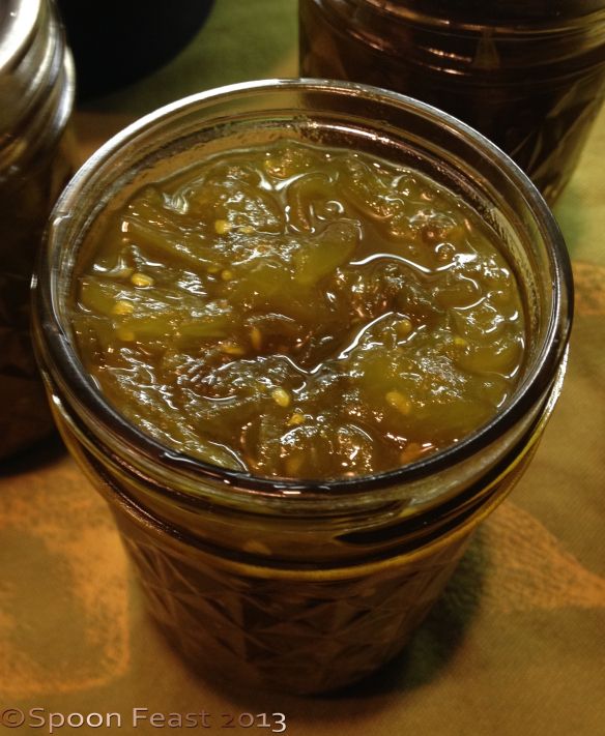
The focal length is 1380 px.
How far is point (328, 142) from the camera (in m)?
0.21
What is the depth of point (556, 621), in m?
0.22
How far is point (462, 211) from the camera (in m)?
0.20
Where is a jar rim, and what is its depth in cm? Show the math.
Location: (279, 484)
Opposite edges: (34, 315), (569, 323)
Span in pixels = √((569 - 34)² + (323 - 315)²) = 535 px
Real span ≈ 6.6 cm
Depth = focal length × real span / span in pixels = 1380 × 6.6 / 535 = 17.0 cm
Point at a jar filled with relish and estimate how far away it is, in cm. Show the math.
Location: (299, 361)
Opposite edges: (283, 688), (316, 84)
Span in pixels = √((316 - 283)² + (688 - 84)²) = 605 px
Real span ≈ 8.2 cm
Depth = focal length × real span / span in pixels = 1380 × 8.2 / 605 = 18.7 cm
